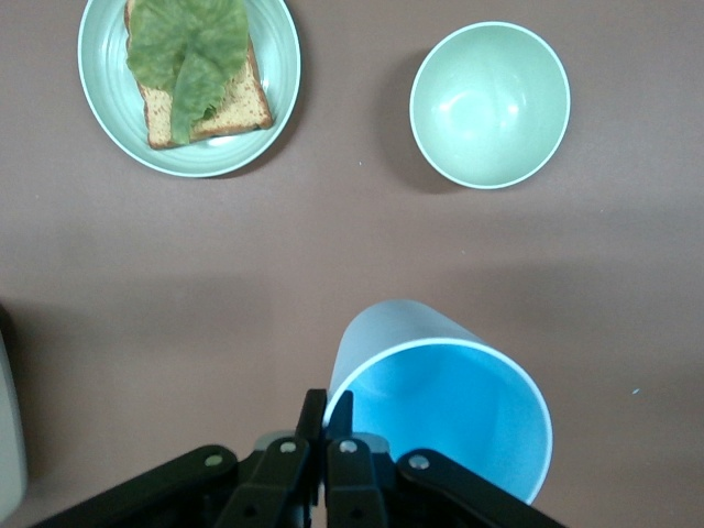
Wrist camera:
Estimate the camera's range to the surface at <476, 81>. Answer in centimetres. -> It's 39.3 cm away.
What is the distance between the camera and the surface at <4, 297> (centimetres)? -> Somewhere near 43.8 cm.
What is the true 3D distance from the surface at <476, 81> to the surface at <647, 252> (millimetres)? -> 247 mm
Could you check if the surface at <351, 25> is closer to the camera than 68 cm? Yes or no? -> yes
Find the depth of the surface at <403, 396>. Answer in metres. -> The camera is 0.220 m from the surface at <403, 396>.
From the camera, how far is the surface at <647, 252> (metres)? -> Around 0.433 m.
